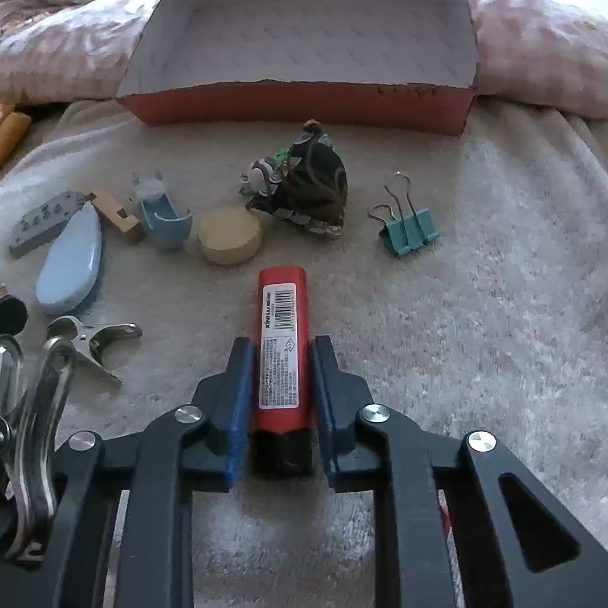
If you convert top-origin pixel y to y-up coordinates using y' = height - y, which has the smaller y', the red stick-shaped tube located at x=282, y=348 or the round wooden disc located at x=230, y=234?
Answer: the red stick-shaped tube
Suppose a caption reads 'the teal binder clip located at x=408, y=229 appears on the right side of the round wooden disc located at x=230, y=234'. Is the caption in error?
Answer: no
